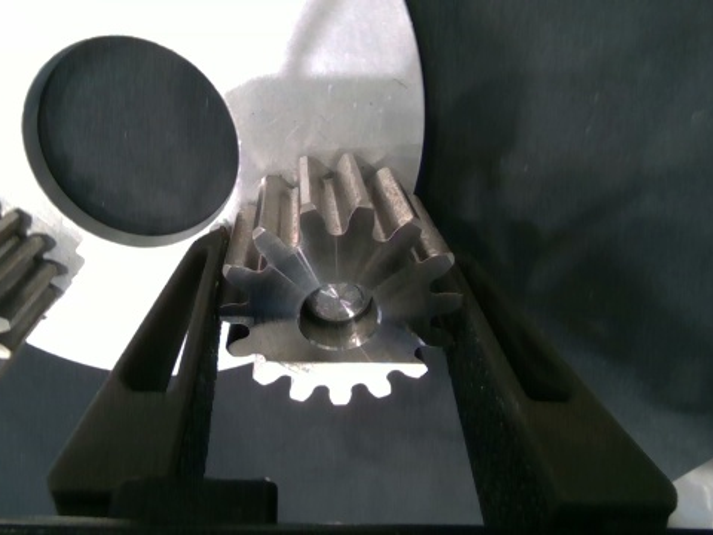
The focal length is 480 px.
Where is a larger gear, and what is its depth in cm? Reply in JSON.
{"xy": [337, 262], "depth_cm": 9.3}
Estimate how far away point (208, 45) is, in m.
0.108
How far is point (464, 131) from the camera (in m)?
0.125
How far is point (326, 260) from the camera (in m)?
0.093
